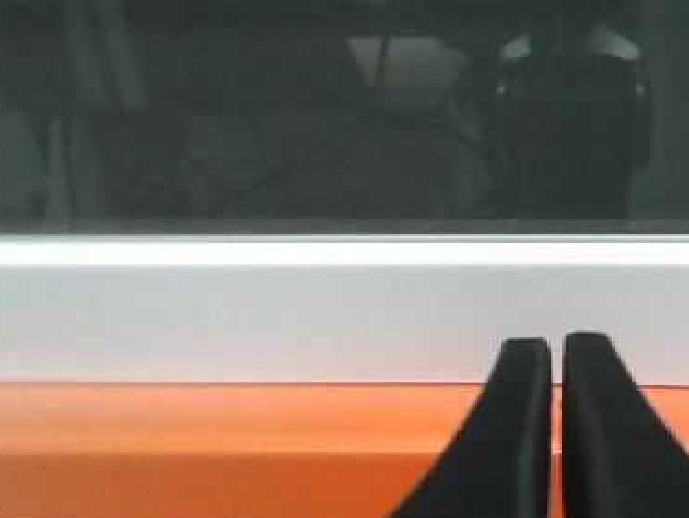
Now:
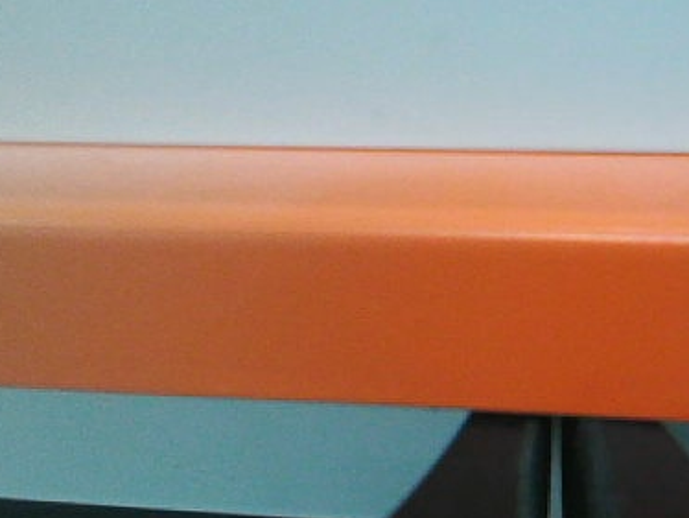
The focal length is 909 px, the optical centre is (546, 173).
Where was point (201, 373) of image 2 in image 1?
[228, 489]
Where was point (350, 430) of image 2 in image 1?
hidden
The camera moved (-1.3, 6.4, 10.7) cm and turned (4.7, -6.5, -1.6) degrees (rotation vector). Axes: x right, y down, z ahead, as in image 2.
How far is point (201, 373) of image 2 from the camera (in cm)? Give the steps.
Match in image 1: (228, 489)
Lens distortion: small
Corrected for the turn = (228, 489) rotated by (-4.7, 6.5, 1.6) degrees = (322, 555)
Shift in y = 555 - 373 = 182 px
Pixels from centre = 555 - 173 = 382 px
Depth = (focal length * move down - pixels from centre * move ahead) / shift = (909 * 6.4 - 382 * 10.7) / 182 = (5817.6 - 4087.4) / 182 = 1730.2 / 182 = 9.5 cm
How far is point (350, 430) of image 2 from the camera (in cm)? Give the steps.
Match in image 1: hidden, so can't triangulate
Estimated depth: about 17.8 cm
